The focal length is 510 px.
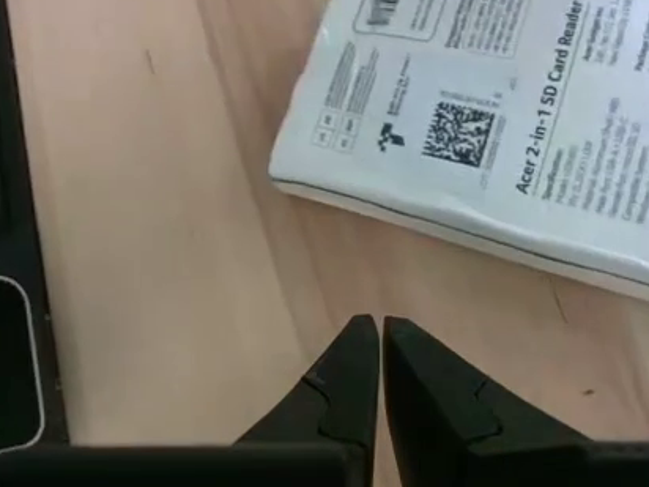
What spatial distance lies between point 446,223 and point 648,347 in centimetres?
5.3

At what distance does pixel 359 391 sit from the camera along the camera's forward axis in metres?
0.07

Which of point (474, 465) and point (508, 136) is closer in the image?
point (474, 465)

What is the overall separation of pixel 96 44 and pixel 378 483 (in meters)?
0.15

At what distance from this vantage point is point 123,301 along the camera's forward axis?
0.14m

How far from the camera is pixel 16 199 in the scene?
0.16m

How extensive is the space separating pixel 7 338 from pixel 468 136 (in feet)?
0.40

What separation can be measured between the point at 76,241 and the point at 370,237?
8.6 centimetres

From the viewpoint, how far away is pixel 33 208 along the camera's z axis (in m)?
0.16

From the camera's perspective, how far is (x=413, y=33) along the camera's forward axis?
11.6 cm

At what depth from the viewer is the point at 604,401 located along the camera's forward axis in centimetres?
10.9

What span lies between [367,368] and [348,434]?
20 mm

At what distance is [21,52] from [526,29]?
0.516 feet

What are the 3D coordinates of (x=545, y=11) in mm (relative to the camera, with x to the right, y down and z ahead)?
(47, -49, 109)

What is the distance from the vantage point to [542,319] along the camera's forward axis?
0.379 ft

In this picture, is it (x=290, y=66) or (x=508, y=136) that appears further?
(x=290, y=66)

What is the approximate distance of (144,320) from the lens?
0.458 feet

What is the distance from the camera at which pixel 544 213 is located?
101mm

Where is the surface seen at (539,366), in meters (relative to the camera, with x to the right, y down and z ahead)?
(0.049, 0.028, 0.114)

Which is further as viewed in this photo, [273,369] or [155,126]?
[155,126]

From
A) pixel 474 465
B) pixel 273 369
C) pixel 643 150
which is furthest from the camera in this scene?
pixel 273 369

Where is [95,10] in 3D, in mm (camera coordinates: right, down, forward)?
(-74, -75, 169)

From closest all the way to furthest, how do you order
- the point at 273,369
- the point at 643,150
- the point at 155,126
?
the point at 643,150
the point at 273,369
the point at 155,126
